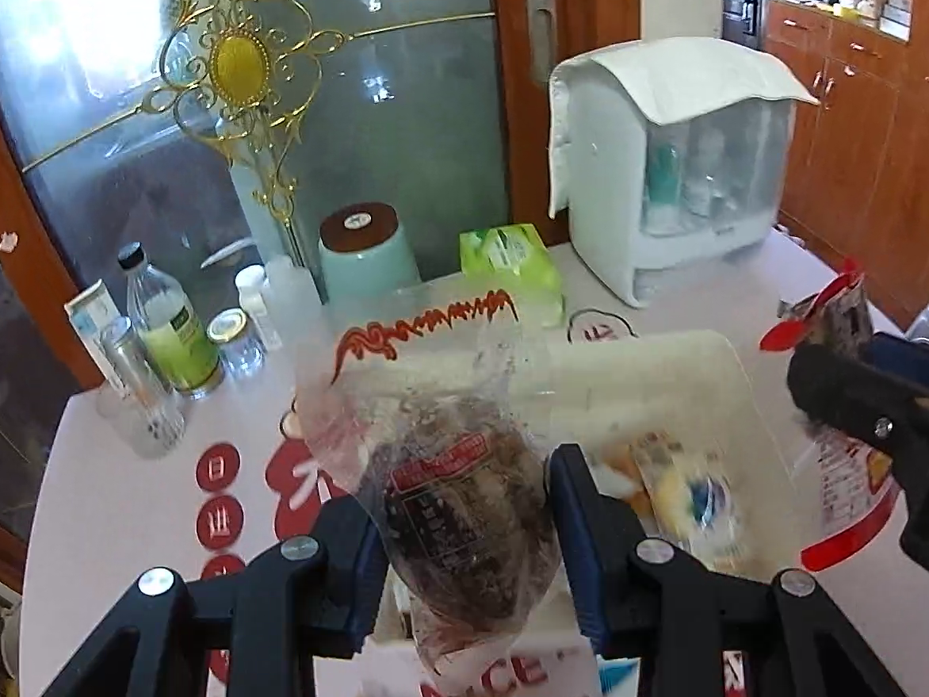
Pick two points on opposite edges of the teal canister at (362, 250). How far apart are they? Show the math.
True size: about 9.5 cm
Edges: (321, 261), (406, 239)
Apparent size = sqrt((406 - 321)^2 + (261 - 239)^2) = 88 px
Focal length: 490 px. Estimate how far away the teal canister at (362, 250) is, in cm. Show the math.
Depth = focal length * true size / apparent size = 490 * 9.5 / 88 = 52.9 cm
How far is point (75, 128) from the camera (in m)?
0.377
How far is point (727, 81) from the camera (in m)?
0.399
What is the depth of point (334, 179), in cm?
55.6
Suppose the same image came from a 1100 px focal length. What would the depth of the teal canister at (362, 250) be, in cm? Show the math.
Depth = focal length * true size / apparent size = 1100 * 9.5 / 88 = 118.8 cm
